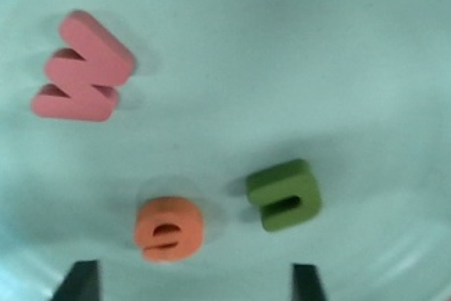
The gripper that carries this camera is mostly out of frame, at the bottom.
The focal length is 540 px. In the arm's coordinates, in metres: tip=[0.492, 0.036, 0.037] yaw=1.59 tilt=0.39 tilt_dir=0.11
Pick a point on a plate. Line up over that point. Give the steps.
Plate: at (305, 15)
Where the gripper would land: (199, 213)
Error right in the picture ≈ 0.035 m
Error up in the picture ≈ 0.074 m
Picture right, in the arm's axes = (cos(yaw), sin(yaw)) = (cos(1.59), sin(1.59)) = (-0.019, 1.000)
Picture up, in the arm's axes = (-sin(yaw), cos(yaw)) = (-1.000, -0.019)
Move = error right × picture right + error up × picture up = 0.035 × (-0.019, 1.000) + 0.074 × (-1.000, -0.019) = (-0.075, 0.034) m
Target = tip + move = (0.492, 0.036) + (-0.075, 0.034) = (0.417, 0.070) m
Length of the move = √((-0.075)² + 0.034²) = 0.082 m
Already lined up (within 0.02 m)? 0.082 ≥ 0.02, so no
